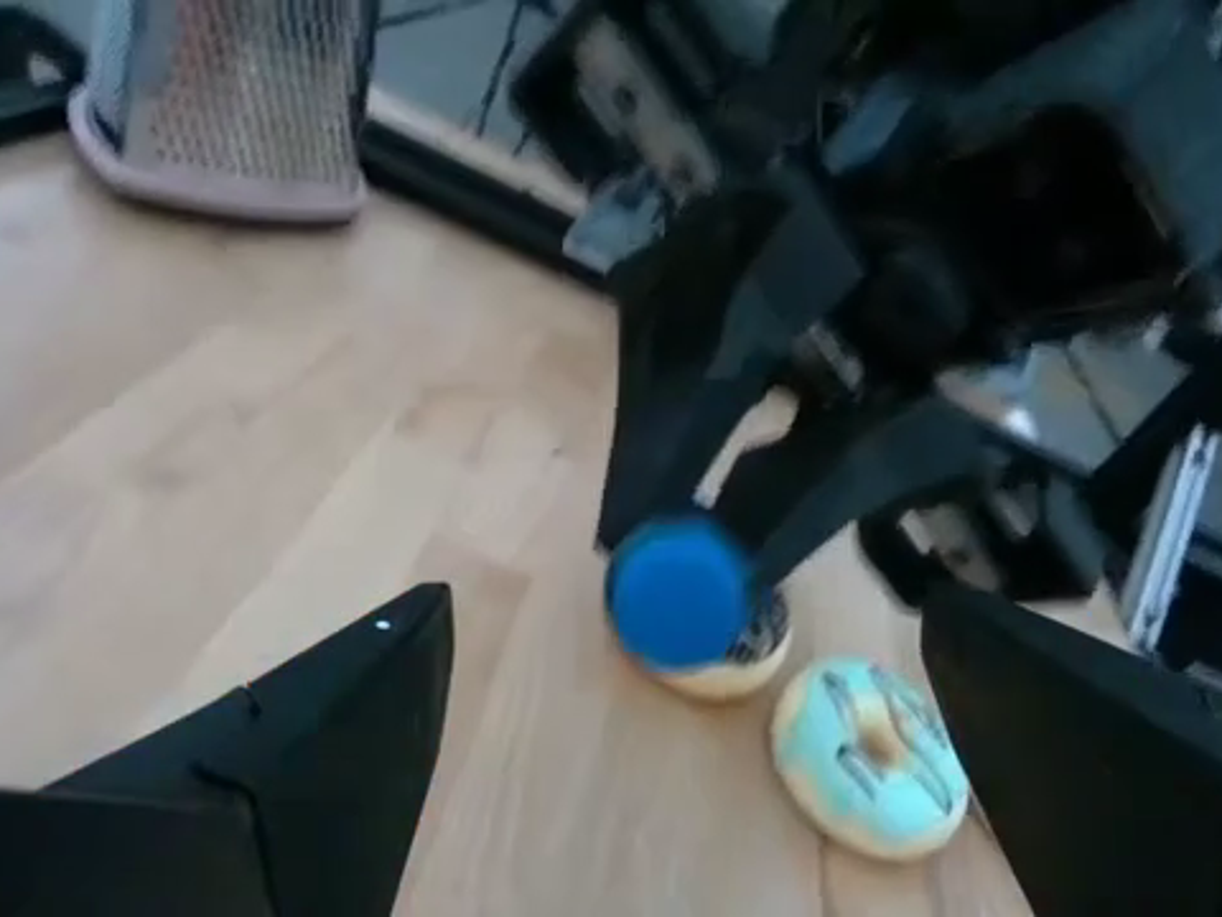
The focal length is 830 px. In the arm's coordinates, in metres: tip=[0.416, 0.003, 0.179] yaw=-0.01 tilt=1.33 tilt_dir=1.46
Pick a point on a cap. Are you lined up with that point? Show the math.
Cap: at (678, 592)
Spot straight below the gripper: (686, 610)
Gap right in the image ≈ -0.002 m
Gap up in the image ≈ 0.000 m
Image right, in the arm's axes = (cos(yaw), sin(yaw)) = (cos(-0.01), sin(-0.01)) = (1.000, -0.010)
Image up, in the arm's axes = (-sin(yaw), cos(yaw)) = (0.010, 1.000)
Move = gap right × image right + gap up × image up = -0.002 × (1.000, -0.010) + 0.000 × (0.010, 1.000) = (-0.002, 0.000) m
Goal = tip + move = (0.416, 0.003) + (-0.002, 0.000) = (0.414, 0.003) m
Distance to move = √((-0.002)² + 0.000²) = 0.002 m
Lined up (within 0.02 m)? 0.002 < 0.02, so yes
